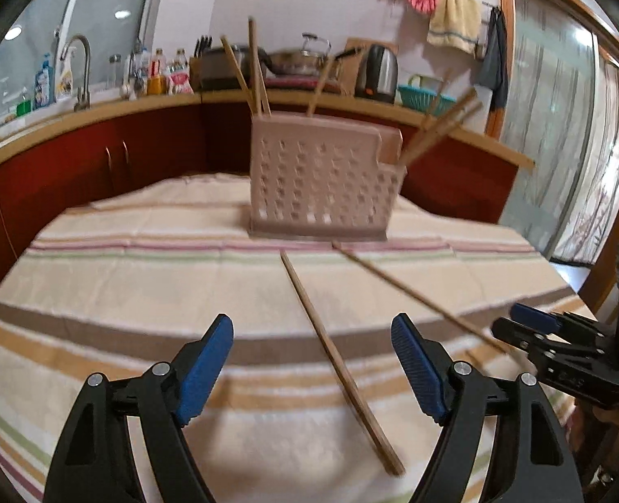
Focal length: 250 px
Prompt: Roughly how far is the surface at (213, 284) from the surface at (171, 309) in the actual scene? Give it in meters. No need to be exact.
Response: 0.05 m

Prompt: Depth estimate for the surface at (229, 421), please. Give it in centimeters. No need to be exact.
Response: 13 cm

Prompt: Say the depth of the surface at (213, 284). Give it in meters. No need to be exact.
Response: 0.23 m

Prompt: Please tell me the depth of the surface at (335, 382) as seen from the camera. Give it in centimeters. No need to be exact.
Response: 17 cm

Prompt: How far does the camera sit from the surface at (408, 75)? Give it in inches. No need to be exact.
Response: 31 in

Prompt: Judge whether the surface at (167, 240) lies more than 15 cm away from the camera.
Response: yep

